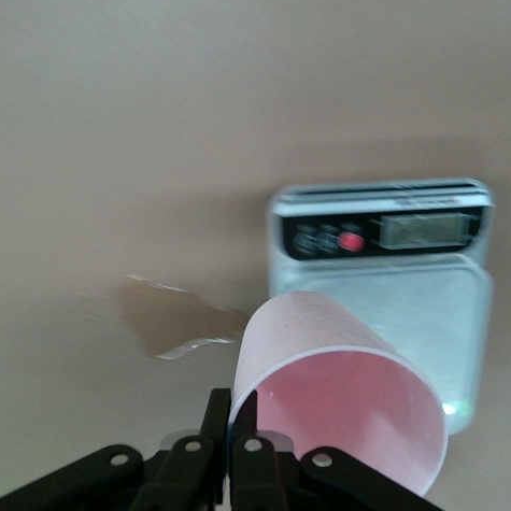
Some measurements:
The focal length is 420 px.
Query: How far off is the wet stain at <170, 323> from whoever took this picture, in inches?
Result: around 12.5 in
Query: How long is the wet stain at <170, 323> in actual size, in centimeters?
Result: around 9.0 cm
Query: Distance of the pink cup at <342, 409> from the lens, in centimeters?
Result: around 20.2 cm
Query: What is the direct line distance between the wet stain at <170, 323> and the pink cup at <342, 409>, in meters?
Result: around 0.160 m
